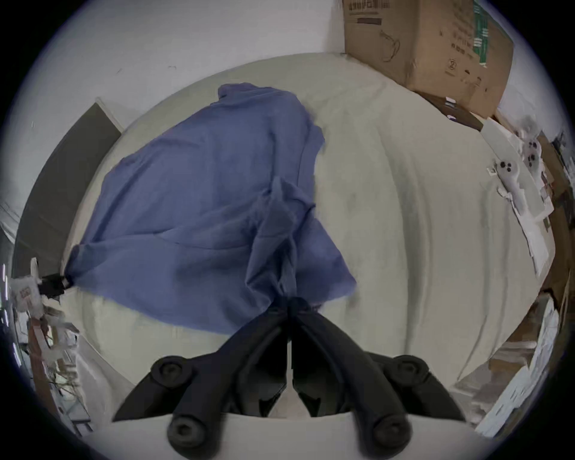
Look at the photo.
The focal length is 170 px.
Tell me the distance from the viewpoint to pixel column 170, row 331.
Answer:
The depth is 0.132 metres.
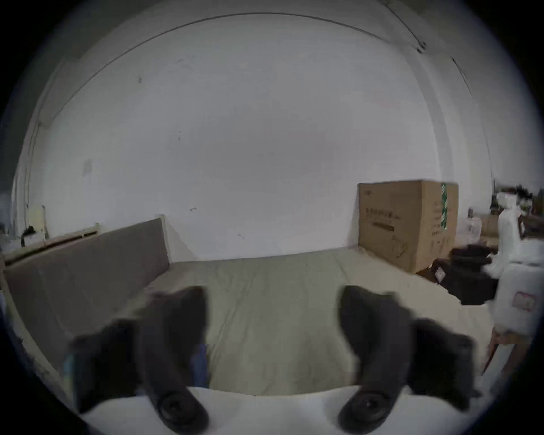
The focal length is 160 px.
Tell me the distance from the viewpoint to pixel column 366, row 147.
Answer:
The depth is 1.097 metres.
